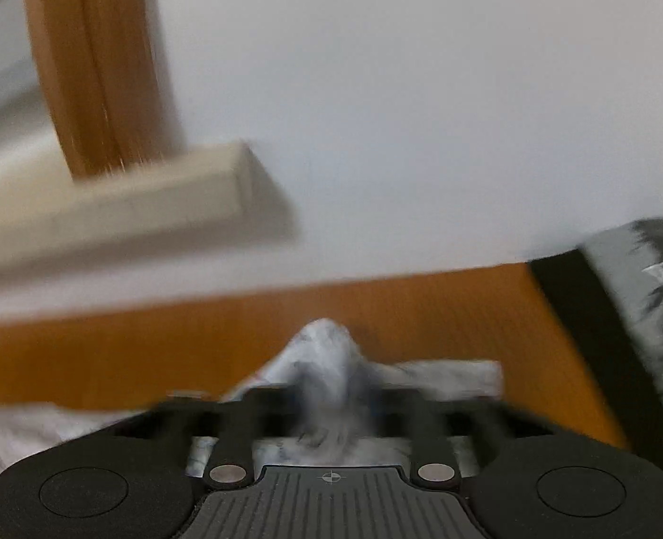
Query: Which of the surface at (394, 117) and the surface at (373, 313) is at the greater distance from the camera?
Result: the surface at (373, 313)
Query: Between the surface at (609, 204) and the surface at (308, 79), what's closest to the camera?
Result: the surface at (308, 79)
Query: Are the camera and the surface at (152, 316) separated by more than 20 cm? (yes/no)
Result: yes
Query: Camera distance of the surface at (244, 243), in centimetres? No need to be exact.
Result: 22 cm
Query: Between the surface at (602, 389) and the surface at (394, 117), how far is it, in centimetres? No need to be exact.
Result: 21 cm
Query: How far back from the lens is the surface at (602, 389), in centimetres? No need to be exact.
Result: 17 cm
